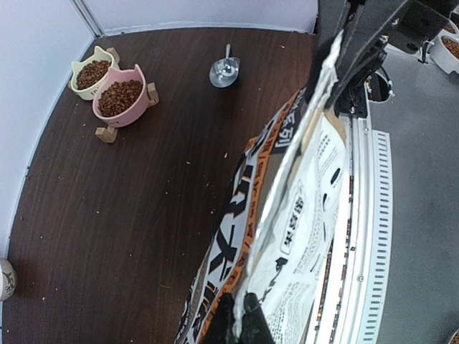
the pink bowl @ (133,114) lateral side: left
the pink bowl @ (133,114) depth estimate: 433 millimetres
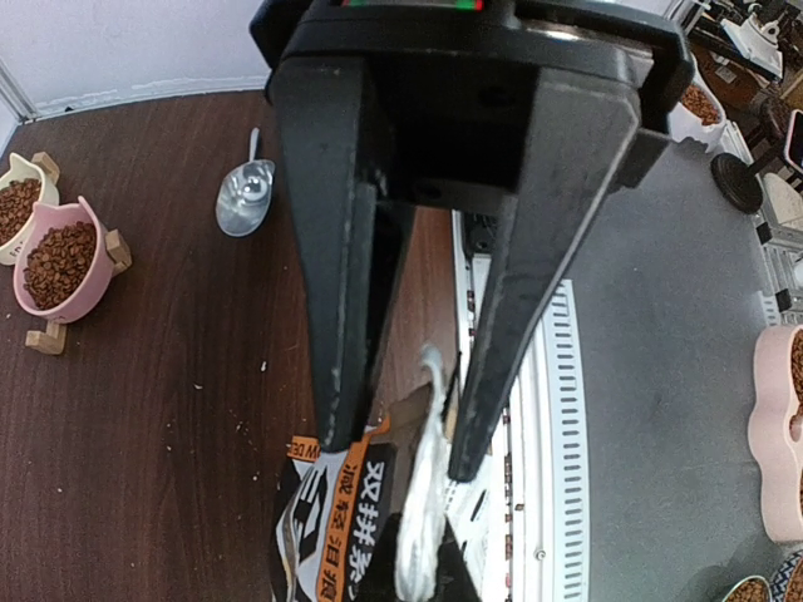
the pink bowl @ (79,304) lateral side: left
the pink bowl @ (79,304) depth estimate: 332 millimetres
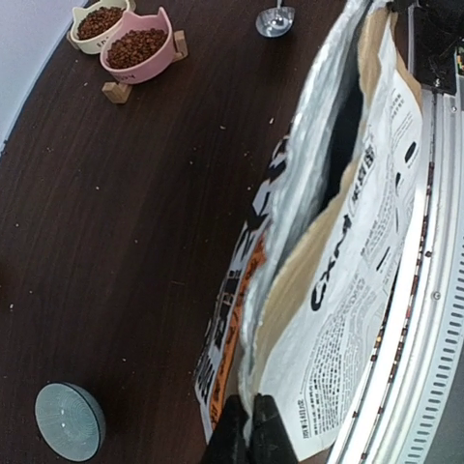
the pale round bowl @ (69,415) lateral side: left
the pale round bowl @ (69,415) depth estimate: 360 millimetres
